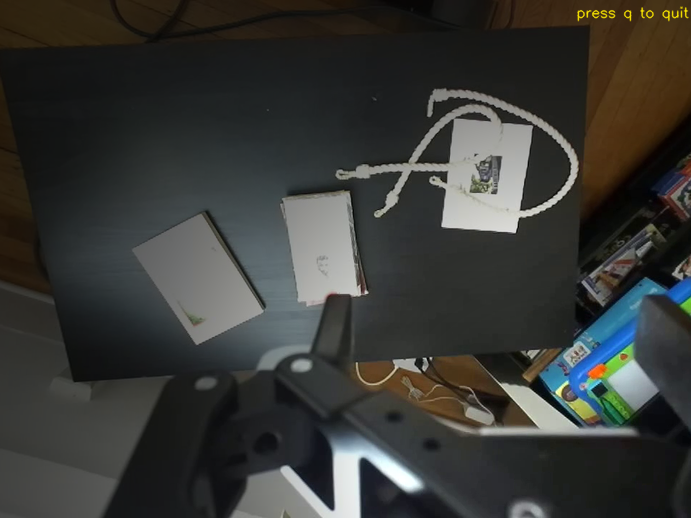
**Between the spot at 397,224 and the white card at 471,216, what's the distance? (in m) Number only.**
0.126

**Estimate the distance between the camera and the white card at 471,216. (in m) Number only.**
0.884

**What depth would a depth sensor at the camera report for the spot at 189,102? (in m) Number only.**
0.846

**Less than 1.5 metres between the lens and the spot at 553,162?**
Yes

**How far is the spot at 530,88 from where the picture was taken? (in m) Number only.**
0.821

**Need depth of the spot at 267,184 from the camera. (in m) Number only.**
0.876

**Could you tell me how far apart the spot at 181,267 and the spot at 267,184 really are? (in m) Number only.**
0.203

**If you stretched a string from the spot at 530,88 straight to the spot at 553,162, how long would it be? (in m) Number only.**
0.126

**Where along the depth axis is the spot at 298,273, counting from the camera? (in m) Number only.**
0.886

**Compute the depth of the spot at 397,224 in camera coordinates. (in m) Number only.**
0.888

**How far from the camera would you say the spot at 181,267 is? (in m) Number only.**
0.914

